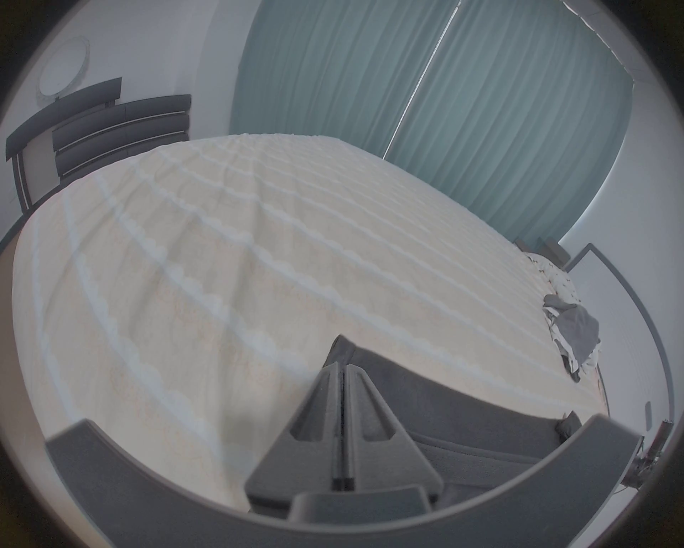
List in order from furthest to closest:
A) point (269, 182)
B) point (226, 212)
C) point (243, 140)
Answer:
point (243, 140), point (269, 182), point (226, 212)

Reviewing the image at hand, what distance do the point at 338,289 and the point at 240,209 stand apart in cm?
17.0

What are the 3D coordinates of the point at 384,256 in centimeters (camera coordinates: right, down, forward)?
(6.3, -2.6, 26.8)

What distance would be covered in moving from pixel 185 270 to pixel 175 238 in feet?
0.163

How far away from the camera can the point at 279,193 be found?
28.7 cm

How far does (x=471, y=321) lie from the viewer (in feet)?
0.784

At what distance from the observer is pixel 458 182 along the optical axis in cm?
117.8

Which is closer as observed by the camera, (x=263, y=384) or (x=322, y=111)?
(x=263, y=384)

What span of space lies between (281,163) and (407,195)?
1.325 feet

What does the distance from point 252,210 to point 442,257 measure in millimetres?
348

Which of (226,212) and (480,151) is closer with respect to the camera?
(226,212)

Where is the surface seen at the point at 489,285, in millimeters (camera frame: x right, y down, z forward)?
(337, 26, 350)

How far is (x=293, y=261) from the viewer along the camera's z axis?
7.86 inches

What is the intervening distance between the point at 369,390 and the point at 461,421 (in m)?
0.149

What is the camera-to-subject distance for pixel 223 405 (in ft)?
0.294

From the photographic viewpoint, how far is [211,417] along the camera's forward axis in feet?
0.266

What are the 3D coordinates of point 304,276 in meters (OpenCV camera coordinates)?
(-0.039, 0.002, 0.192)

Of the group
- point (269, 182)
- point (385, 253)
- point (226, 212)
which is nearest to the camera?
point (226, 212)

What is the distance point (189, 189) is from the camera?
0.216 metres

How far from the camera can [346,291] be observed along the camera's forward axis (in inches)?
7.81

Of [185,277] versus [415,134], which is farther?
[415,134]

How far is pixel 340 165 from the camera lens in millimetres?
537

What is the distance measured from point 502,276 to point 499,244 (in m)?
0.430
